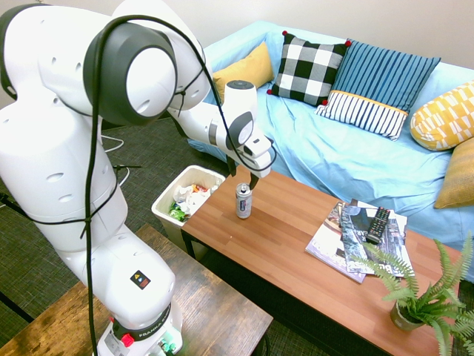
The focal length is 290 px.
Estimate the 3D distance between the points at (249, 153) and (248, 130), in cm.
9.3
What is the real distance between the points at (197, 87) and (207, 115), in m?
0.221
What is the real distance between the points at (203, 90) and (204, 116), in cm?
20.6
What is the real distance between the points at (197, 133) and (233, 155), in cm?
20.7
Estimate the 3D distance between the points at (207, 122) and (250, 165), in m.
0.216
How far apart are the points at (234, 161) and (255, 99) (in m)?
0.262
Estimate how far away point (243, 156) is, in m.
0.846
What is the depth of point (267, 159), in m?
0.804
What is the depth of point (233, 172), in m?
0.969
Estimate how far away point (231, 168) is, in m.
0.959
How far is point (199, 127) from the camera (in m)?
0.688
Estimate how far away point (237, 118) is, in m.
0.670
